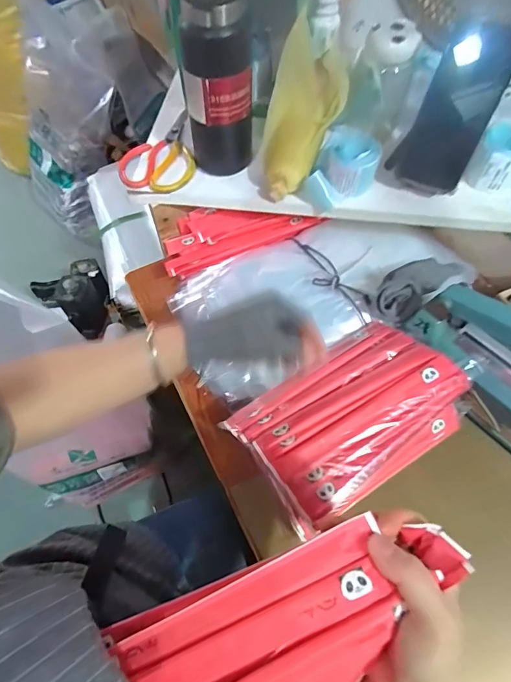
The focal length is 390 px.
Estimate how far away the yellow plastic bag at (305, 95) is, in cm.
50.0
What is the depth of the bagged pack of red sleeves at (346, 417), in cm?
45.8
